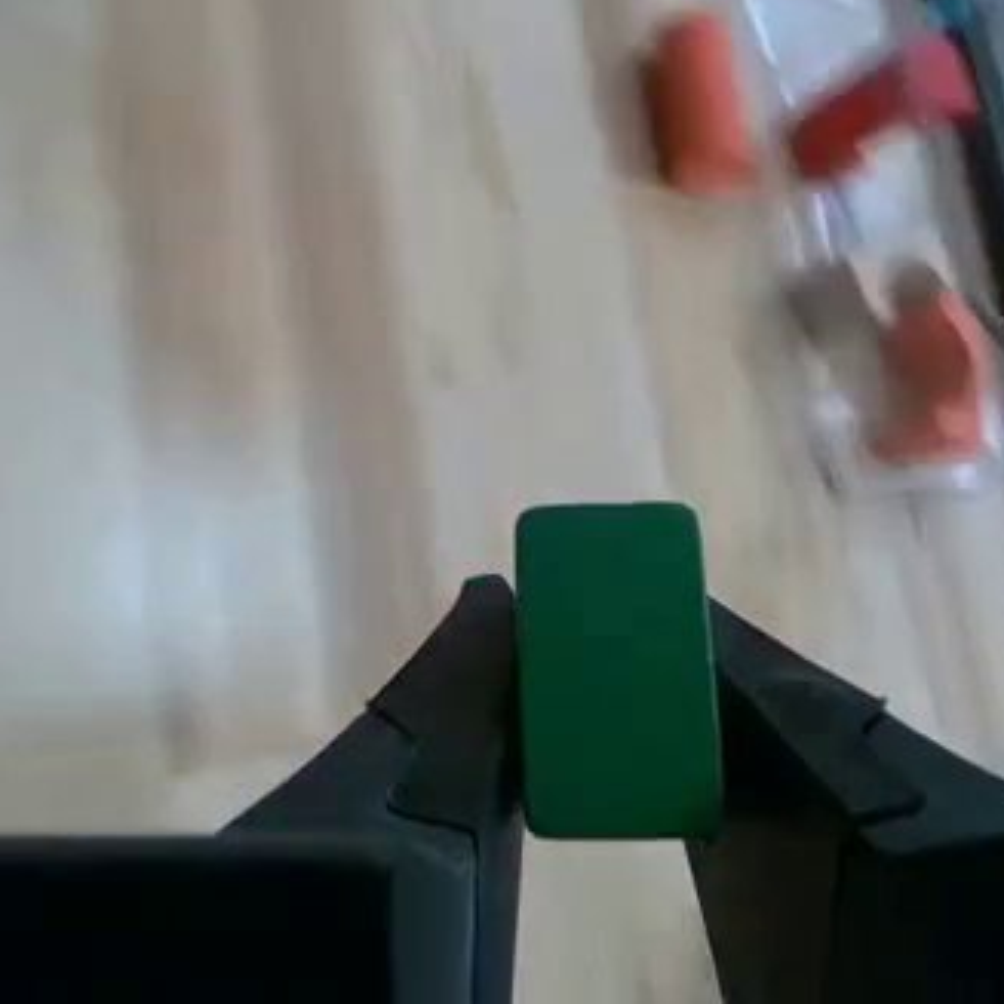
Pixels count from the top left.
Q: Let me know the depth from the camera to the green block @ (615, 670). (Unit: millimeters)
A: 79 millimeters
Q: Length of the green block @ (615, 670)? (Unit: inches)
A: 1 inch
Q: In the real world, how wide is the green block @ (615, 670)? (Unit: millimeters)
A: 15 millimeters
